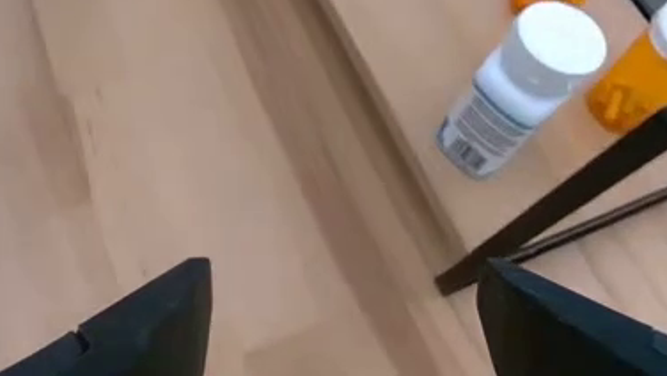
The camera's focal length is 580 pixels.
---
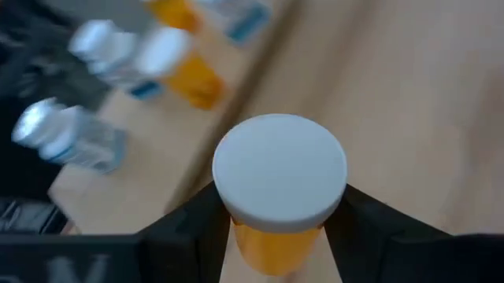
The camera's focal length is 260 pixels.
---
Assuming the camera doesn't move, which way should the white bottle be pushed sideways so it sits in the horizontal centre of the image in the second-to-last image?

Left

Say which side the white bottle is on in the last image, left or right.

Left

